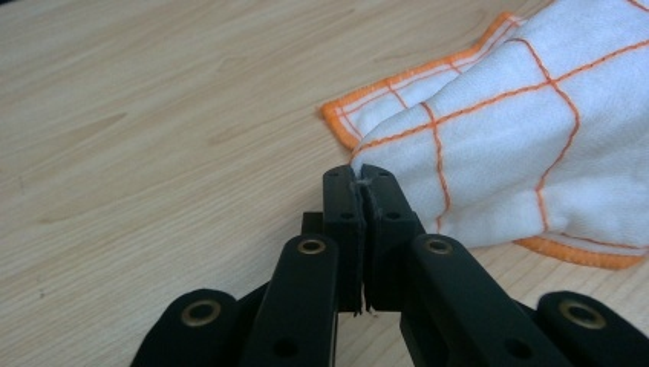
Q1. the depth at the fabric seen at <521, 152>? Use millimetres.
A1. Approximately 101 mm

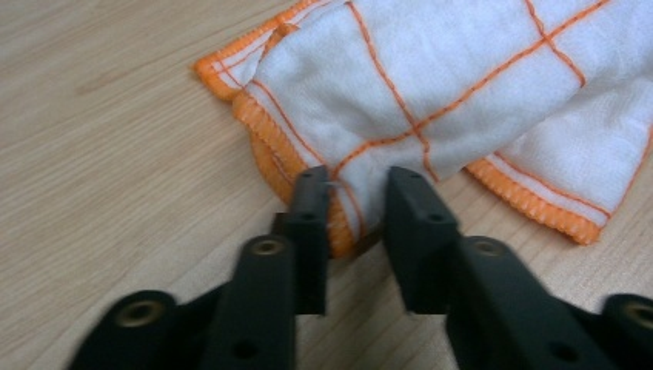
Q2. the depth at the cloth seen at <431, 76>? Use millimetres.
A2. Approximately 90 mm

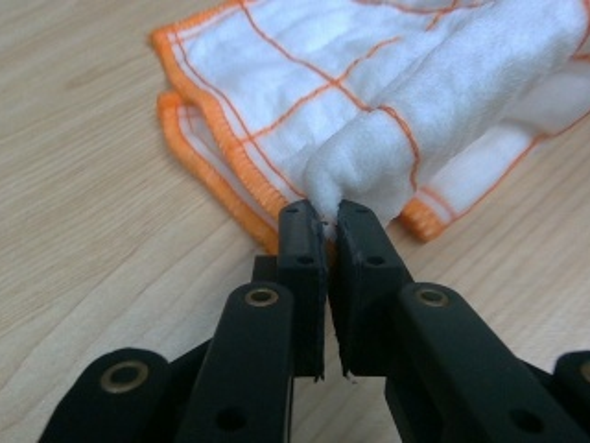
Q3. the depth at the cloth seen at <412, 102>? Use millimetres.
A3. Approximately 94 mm

